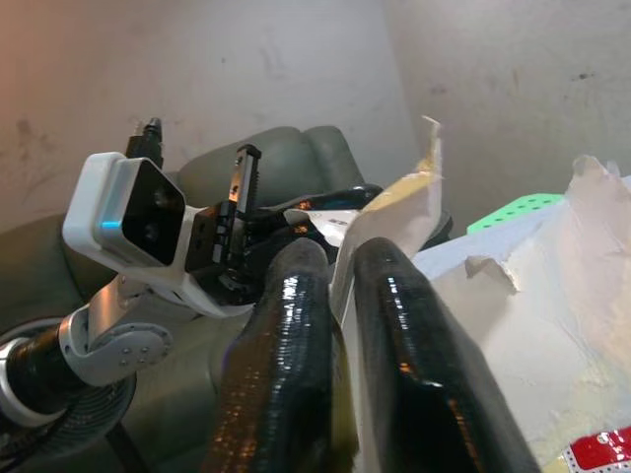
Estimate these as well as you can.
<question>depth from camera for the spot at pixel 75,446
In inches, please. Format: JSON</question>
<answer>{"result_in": 13.5}</answer>
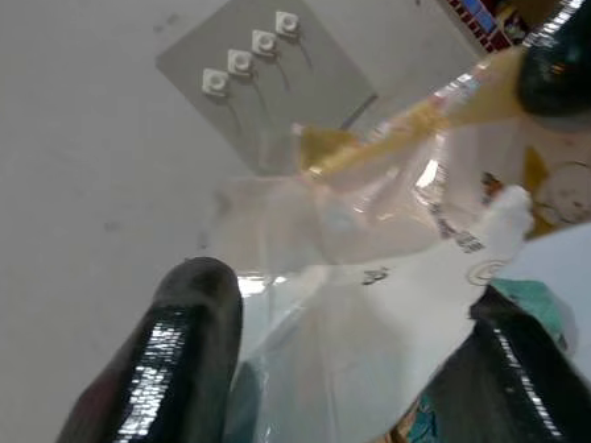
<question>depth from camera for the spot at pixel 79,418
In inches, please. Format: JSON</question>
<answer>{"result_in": 2.4}</answer>
